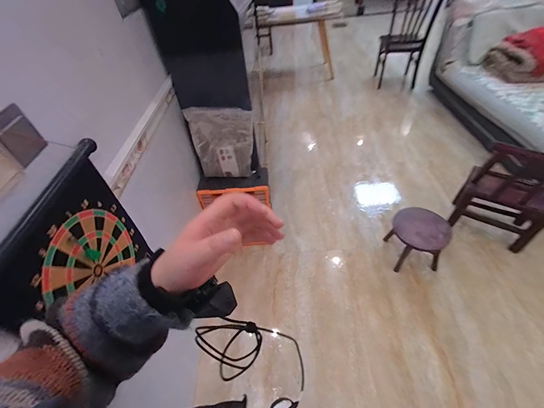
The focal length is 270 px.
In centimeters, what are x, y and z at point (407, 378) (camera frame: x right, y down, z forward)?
(60.2, 77.9, 119.2)

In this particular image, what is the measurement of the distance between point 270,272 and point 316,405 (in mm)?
694

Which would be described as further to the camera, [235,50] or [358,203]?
[358,203]

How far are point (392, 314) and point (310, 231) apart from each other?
66.6 centimetres

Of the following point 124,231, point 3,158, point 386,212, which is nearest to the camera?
point 3,158

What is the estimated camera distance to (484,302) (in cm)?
144.1

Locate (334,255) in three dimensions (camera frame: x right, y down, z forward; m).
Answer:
(0.382, 0.315, 1.626)

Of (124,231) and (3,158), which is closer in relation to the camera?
(3,158)

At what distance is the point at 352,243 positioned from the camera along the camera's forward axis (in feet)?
5.54

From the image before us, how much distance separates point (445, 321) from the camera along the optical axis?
1.34 m

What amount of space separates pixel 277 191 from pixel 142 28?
1.38m

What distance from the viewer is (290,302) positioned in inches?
57.74

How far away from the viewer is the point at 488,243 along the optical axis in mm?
1680

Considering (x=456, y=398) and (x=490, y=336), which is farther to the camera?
(x=490, y=336)

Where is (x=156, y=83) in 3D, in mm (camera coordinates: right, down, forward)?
(-466, -489, 1083)

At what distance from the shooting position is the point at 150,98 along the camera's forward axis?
1015 mm

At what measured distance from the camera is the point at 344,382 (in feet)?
3.89

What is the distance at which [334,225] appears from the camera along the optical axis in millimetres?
1818

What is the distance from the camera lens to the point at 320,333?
1328 mm

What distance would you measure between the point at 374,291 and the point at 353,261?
20.1 cm

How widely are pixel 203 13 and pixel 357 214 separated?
1.48 metres

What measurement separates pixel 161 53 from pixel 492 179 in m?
1.76

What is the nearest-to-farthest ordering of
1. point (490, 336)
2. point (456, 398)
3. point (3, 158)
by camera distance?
point (3, 158), point (456, 398), point (490, 336)
